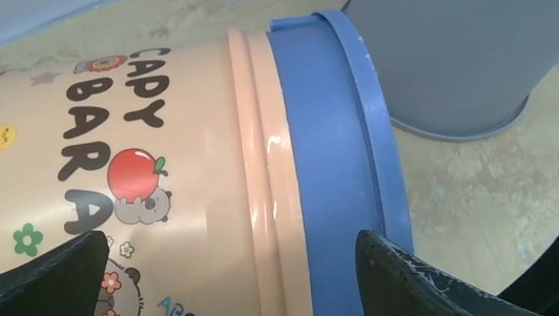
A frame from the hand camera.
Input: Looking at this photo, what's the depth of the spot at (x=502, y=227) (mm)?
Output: 466
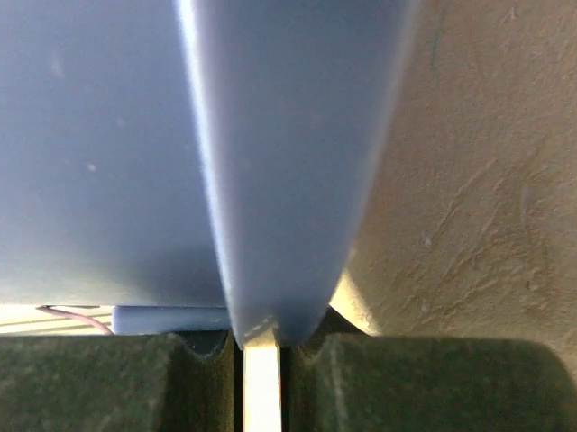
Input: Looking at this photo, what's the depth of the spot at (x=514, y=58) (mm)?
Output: 86
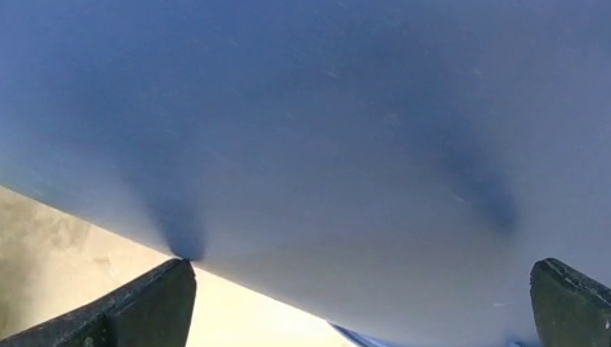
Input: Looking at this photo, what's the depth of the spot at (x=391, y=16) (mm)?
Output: 85
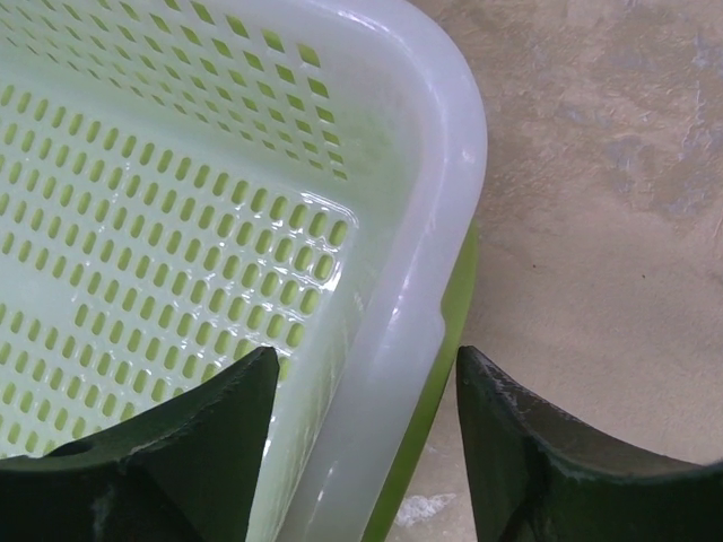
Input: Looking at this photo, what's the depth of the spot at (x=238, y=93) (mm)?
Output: 162
